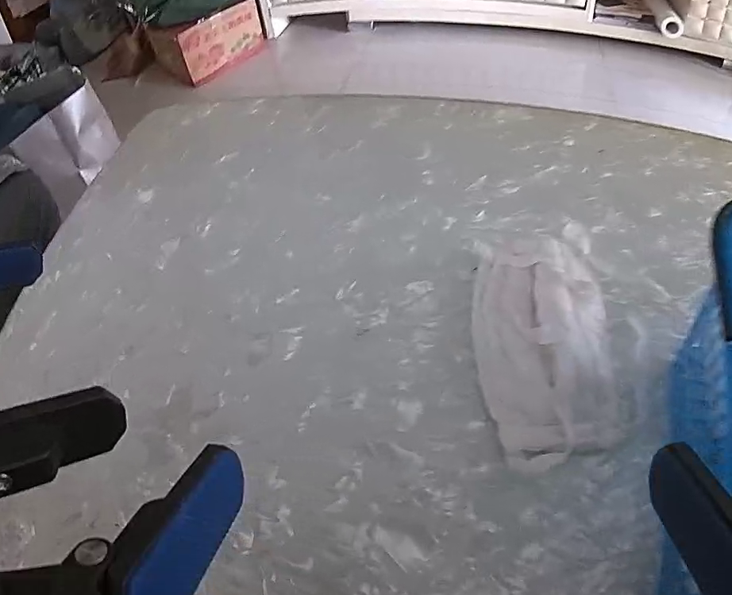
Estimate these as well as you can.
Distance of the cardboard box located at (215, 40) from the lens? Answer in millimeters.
1361 mm

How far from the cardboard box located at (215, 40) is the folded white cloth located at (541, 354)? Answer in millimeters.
1502 mm

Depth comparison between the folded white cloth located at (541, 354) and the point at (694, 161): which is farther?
The point at (694, 161)

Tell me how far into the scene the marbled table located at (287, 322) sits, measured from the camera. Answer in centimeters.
34.1 cm

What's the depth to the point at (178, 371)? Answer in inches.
13.1 in

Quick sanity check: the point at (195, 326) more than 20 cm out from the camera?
Yes

